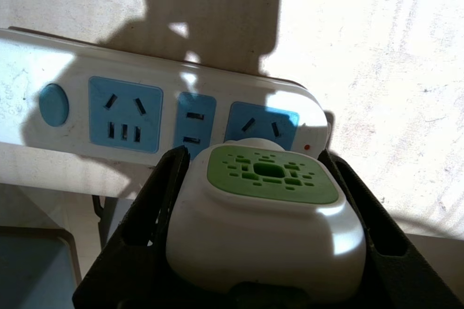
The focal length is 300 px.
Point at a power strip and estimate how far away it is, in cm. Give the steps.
Pixel: (19, 74)
Endpoints: (137, 163), (155, 57)
Span in pixels = sqrt((155 - 137)**2 + (163 - 57)**2) = 108 px
Actual span ~ 4.8 cm
Distance from the camera = focal length * actual span / span in pixels = 300 * 4.8 / 108 = 13.3 cm
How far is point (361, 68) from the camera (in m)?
0.139
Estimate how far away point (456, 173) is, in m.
0.160
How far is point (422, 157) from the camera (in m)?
0.157
